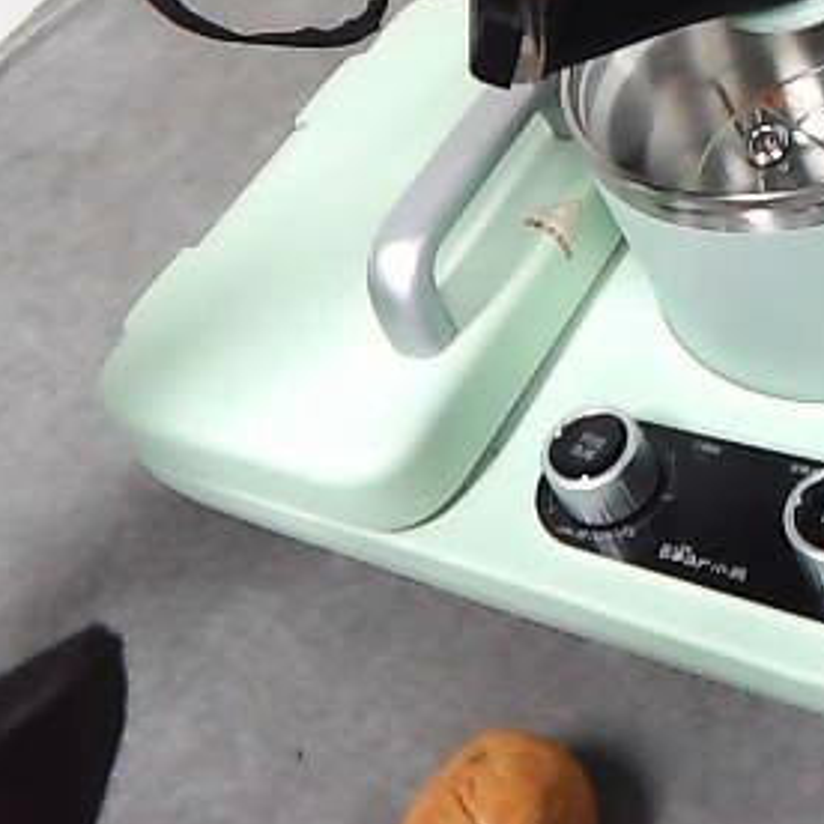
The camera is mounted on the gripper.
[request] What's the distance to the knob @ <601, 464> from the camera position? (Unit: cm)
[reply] I'd say 41.2 cm.
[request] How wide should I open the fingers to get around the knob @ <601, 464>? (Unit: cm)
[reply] About 3.1 cm across.
